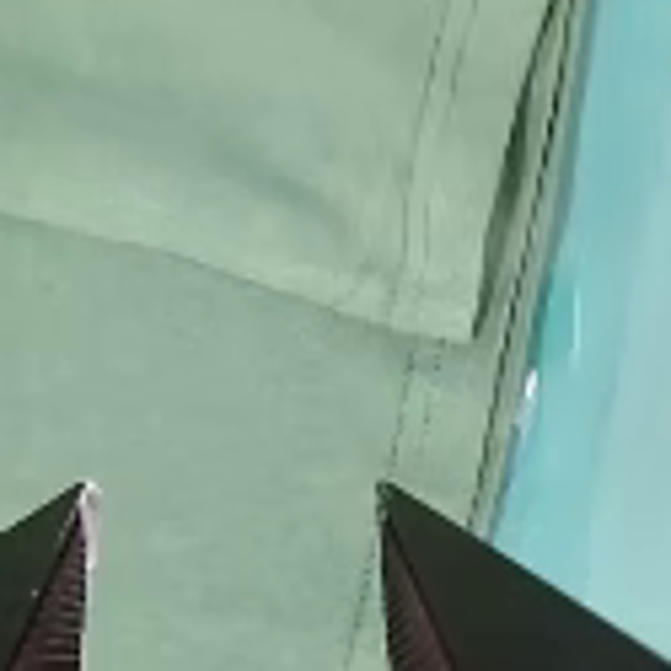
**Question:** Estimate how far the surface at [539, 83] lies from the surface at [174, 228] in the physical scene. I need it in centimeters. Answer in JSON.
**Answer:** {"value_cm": 9.8}

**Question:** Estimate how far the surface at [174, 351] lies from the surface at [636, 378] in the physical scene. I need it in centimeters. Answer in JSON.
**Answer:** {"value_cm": 11.9}

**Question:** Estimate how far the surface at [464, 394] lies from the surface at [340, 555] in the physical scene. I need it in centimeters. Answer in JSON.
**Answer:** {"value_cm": 5.5}

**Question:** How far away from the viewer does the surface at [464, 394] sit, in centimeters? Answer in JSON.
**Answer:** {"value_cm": 32.7}

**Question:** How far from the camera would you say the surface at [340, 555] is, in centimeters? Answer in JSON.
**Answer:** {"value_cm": 33.6}

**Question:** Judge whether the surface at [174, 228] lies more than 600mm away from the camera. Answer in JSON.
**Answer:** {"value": false}

